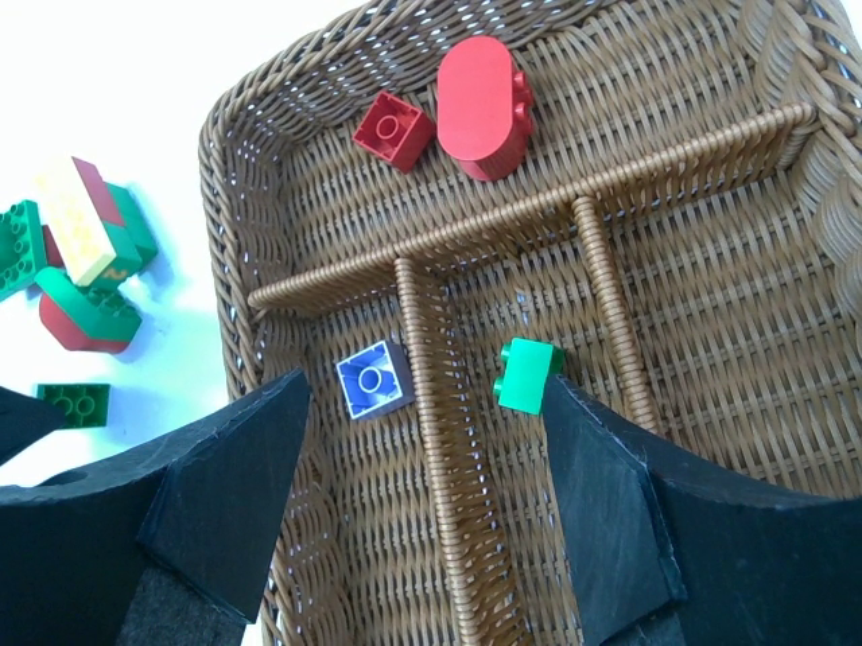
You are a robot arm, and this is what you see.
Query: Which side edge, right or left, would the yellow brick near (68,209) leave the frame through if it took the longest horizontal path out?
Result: right
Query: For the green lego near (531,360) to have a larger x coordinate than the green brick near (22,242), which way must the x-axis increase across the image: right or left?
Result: right
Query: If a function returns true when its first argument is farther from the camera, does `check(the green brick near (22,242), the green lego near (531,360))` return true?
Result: yes
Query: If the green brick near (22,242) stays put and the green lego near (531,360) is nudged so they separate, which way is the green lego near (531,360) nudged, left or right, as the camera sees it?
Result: right
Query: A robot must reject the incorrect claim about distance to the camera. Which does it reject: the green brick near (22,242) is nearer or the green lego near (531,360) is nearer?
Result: the green brick is nearer
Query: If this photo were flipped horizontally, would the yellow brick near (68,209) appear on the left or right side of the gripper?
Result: right
